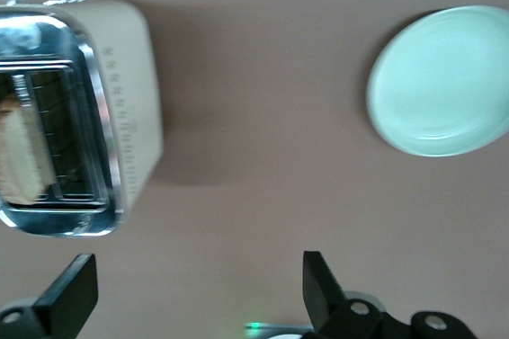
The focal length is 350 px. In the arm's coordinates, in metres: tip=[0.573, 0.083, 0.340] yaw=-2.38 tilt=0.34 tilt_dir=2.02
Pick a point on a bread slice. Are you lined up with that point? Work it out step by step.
Bread slice: pixel (14, 147)
Spot straight below the gripper: (242, 73)
Error right in the picture ≈ -0.200 m
Error up in the picture ≈ -0.019 m
Picture right, in the arm's axes = (cos(yaw), sin(yaw)) = (cos(-2.38), sin(-2.38)) = (-0.724, -0.690)
Picture up, in the arm's axes = (-sin(yaw), cos(yaw)) = (0.690, -0.724)
Move = error right × picture right + error up × picture up = -0.200 × (-0.724, -0.690) + (-0.019) × (0.690, -0.724) = (0.132, 0.152) m
Goal = tip + move = (0.573, 0.083) + (0.132, 0.152) = (0.705, 0.235) m
Distance to move = √(0.132² + 0.152²) = 0.201 m
Lined up (within 0.02 m)? 0.201 ≥ 0.02, so no
